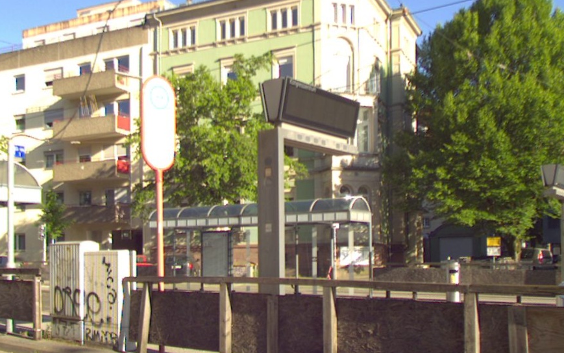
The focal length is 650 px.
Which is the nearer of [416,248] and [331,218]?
[331,218]

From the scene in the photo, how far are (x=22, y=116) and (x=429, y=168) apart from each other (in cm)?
2906

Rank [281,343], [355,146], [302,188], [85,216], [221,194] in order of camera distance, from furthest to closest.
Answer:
[85,216], [302,188], [221,194], [355,146], [281,343]

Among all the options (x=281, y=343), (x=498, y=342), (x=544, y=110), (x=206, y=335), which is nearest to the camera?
(x=498, y=342)

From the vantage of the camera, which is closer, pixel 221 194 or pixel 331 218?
pixel 331 218

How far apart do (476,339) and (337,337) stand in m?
1.33

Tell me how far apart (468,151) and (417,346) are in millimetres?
25110

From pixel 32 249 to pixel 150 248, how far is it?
9.98m

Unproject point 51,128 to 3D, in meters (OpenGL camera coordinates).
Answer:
(-15.18, 3.09, -42.00)

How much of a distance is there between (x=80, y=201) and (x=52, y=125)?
5.70 meters

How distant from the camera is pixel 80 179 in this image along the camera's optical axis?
133 ft

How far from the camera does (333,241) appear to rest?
66.8ft

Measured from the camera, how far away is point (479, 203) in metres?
31.3

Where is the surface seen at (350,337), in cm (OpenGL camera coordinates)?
(67, -153, -631)

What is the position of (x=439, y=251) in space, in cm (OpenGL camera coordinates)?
(1227, -574, -5160)

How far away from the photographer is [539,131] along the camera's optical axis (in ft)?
101

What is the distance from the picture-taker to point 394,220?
40.9 meters

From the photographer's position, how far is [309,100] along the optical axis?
7712mm

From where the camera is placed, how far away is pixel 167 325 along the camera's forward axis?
7941 millimetres

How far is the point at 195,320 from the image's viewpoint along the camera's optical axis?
7587 millimetres

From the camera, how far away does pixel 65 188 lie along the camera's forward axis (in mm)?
43013

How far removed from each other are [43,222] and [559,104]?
28.1 meters

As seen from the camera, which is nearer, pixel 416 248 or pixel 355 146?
pixel 355 146
